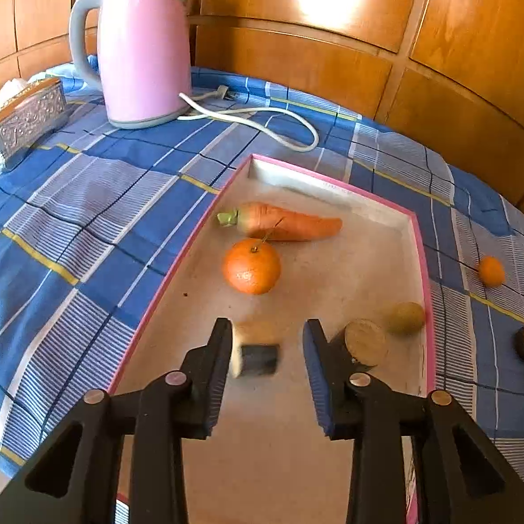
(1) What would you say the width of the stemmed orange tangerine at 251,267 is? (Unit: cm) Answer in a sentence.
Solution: The stemmed orange tangerine at 251,267 measures 3.9 centimetres across.
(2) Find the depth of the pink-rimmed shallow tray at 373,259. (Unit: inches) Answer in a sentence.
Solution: Seen from the camera, the pink-rimmed shallow tray at 373,259 lies at a depth of 9.5 inches.
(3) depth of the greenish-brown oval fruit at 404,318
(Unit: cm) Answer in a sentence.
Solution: The range from the camera to the greenish-brown oval fruit at 404,318 is 18.3 centimetres.
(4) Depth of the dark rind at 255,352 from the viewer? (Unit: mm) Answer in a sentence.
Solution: The distance from the camera to the dark rind at 255,352 is 139 millimetres.
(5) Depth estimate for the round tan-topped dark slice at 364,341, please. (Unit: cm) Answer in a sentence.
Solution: Seen from the camera, the round tan-topped dark slice at 364,341 lies at a depth of 15.9 centimetres.
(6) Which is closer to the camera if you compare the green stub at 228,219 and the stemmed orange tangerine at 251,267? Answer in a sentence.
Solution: From the camera's viewpoint, the closer of the green stub at 228,219 and the stemmed orange tangerine at 251,267 is the stemmed orange tangerine.
